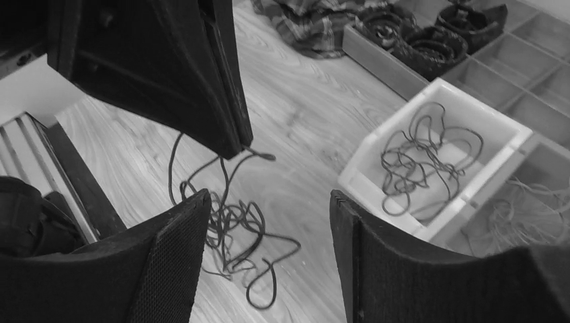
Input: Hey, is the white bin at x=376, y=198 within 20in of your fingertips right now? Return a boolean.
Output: true
